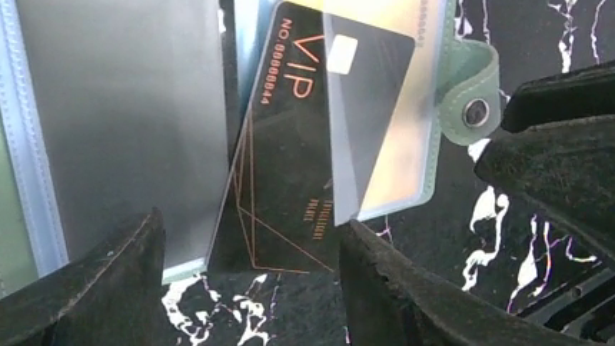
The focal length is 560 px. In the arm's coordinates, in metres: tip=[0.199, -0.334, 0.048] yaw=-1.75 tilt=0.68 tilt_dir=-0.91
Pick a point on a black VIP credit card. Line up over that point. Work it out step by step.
Black VIP credit card: pixel (276, 226)
Where the gripper would land: (214, 197)
Offset right in the image: about 0.021 m
Offset up in the image: about -0.015 m
Image right, in the arm's axes = (cos(yaw), sin(yaw)) = (cos(-1.75), sin(-1.75)) = (-0.178, -0.984)
Image up, in the arm's axes = (-sin(yaw), cos(yaw)) = (0.984, -0.178)
Move = offset right * image right + offset up * image up = 0.021 * (-0.178, -0.984) + (-0.015) * (0.984, -0.178) = (-0.018, -0.018) m
Goal = tip + move = (0.199, -0.334) + (-0.018, -0.018) = (0.181, -0.352) m
Length of the move = sqrt((-0.018)^2 + (-0.018)^2) = 0.025 m
Lined up to begin with (within 0.02 m)? 0.025 >= 0.02, so no
